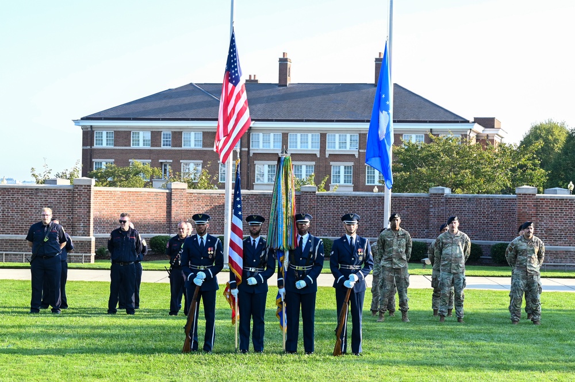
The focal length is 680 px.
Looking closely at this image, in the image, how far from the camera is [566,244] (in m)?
26.4

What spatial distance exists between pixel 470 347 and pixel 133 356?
513cm

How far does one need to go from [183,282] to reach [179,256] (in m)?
0.53

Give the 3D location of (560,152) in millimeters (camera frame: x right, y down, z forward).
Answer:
(21008, -2960, 51906)

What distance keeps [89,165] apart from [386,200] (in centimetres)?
4269

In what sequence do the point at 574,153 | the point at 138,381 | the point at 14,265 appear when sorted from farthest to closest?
the point at 574,153 → the point at 14,265 → the point at 138,381

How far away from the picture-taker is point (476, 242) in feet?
91.5

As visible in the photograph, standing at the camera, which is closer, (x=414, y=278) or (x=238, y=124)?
(x=238, y=124)

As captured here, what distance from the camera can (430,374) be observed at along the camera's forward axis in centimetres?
875

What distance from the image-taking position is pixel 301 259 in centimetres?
990

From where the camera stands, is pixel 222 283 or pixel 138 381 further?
pixel 222 283

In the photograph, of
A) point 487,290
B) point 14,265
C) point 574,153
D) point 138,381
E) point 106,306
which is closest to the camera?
point 138,381

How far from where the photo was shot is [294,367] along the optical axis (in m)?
8.94

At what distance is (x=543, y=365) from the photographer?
9430 mm

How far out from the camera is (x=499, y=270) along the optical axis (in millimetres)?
24641

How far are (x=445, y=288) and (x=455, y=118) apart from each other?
1693 inches

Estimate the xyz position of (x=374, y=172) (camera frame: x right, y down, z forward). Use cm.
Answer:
(710, -150, 5503)

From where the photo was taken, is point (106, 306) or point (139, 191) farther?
point (139, 191)

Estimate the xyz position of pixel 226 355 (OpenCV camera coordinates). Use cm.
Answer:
(-88, 235, 966)

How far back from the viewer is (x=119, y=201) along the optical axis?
91.1ft

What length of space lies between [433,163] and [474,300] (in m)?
23.0

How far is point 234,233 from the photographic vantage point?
10.1 m

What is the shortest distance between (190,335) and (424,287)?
34.6 ft
